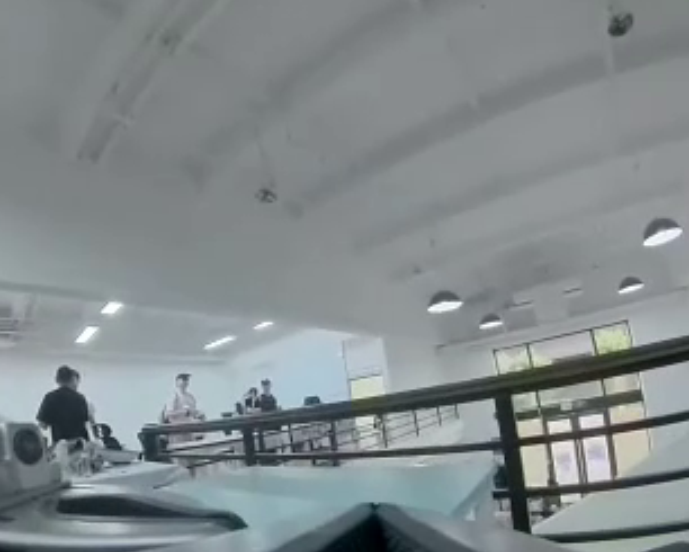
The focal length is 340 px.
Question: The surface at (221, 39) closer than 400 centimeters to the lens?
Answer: Yes

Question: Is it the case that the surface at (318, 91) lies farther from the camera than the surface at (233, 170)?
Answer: No

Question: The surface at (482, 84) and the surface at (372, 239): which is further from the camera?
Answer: The surface at (372, 239)

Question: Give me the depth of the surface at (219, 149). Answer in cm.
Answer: 344 centimeters

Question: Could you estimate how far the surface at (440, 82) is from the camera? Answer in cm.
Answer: 301 centimeters

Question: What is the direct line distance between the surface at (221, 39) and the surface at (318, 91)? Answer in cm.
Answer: 87 centimeters

